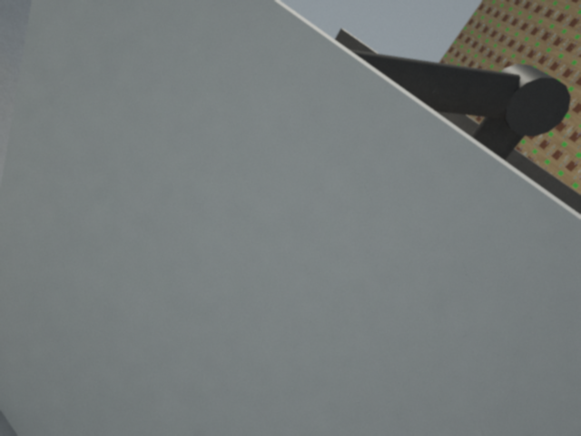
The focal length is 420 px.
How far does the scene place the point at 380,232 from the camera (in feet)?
1.490

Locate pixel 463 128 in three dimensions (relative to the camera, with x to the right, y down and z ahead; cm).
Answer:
(55.3, -28.6, 134.7)

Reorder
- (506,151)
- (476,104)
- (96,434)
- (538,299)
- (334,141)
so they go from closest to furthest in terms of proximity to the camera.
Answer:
1. (538,299)
2. (334,141)
3. (476,104)
4. (506,151)
5. (96,434)

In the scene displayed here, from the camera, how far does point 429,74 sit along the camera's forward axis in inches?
25.83

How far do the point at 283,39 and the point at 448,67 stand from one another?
1.100 ft

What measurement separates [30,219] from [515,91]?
92.7 cm

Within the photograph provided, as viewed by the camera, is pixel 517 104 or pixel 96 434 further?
pixel 96 434

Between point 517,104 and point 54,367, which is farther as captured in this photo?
point 54,367

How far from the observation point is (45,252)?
84.0cm

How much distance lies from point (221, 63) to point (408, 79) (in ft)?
0.974

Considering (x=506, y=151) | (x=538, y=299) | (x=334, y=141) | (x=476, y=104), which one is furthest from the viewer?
(x=506, y=151)

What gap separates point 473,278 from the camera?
414mm

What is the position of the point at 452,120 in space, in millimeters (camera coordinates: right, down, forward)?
(523, -315, 1358)

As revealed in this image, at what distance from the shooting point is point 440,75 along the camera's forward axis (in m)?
0.661

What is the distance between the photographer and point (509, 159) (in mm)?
1298

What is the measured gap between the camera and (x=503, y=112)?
71.4cm

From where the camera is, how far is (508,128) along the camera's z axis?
2.429ft

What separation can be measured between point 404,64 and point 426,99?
2.63 inches

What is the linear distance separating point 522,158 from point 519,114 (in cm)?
65.2

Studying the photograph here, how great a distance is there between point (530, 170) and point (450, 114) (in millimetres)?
294

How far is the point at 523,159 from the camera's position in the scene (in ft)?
4.194

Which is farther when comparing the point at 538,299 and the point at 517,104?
the point at 517,104

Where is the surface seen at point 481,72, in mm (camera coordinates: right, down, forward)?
(312, -238, 688)
